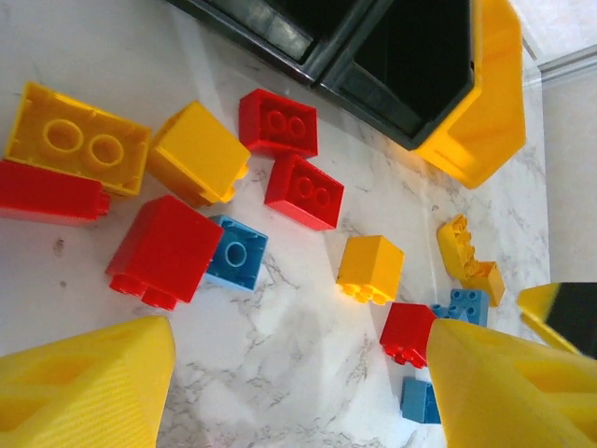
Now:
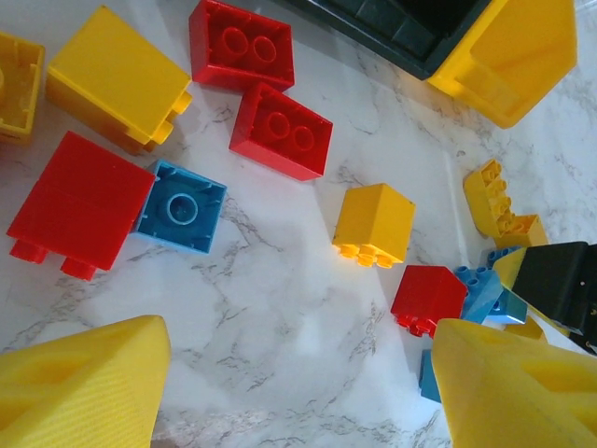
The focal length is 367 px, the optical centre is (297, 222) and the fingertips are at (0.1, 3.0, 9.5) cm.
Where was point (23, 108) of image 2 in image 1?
[133, 175]
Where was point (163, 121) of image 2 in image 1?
[231, 186]
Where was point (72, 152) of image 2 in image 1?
[168, 209]
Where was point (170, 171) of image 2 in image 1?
[228, 223]
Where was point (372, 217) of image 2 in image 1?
[372, 262]
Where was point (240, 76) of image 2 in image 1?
[279, 148]
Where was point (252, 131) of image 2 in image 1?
[287, 192]
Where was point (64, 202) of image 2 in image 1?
[162, 248]
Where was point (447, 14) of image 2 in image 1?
[431, 104]
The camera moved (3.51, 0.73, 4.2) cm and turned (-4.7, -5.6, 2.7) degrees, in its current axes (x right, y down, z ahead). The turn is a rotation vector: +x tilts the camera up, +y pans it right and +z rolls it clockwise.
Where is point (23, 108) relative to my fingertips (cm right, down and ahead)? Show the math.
Same point in image 1: (133, 175)
Lens distortion: small
Corrected for the turn = (133, 175) rotated by (4.7, 5.6, -2.7) degrees = (170, 153)
Parallax in x = 170 - 23 = 147 px
Pixels from centre = 170 - 297 = -127 px
Depth = (focal length * move right - pixels from centre * move ahead) / parallax = (367 * 3.51 - (-127) * 4.2) / 147 = (1288.17 - (-533.4)) / 147 = 1821.57 / 147 = 12.4 cm
Right of the camera ≈ -9.4 cm
Down from the camera ≈ -3.9 cm
From the fingertips = (right, down, depth) - fingertips = (-9.4, -3.9, 12.4) - (0.1, 3.0, 9.5) = (-9.5, -6.9, 2.9) cm
Between the fingers? no
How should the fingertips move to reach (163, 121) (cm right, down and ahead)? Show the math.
Same point in image 1: (231, 186)
Lens distortion: small
Corrected for the turn = (231, 186) rotated by (4.7, 5.6, -2.7) degrees = (265, 158)
Parallax in x = 265 - 163 = 102 px
Pixels from centre = 265 - 297 = -32 px
Depth = (focal length * move right - pixels from centre * move ahead) / parallax = (367 * 3.51 - (-32) * 4.2) / 102 = (1288.17 - (-134.4)) / 102 = 1422.57 / 102 = 13.9 cm
Right of the camera = (x - centre x) * depth / focal length = (163 - 297) * 13.9 / 367 = -5.1 cm
Down from the camera = (y - centre y) * depth / focal length = (121 - 222) * 13.9 / 367 = -3.8 cm
From the fingertips = (right, down, depth) - fingertips = (-5.1, -3.8, 13.9) - (0.1, 3.0, 9.5) = (-5.2, -6.8, 4.4) cm
Between the fingers? no
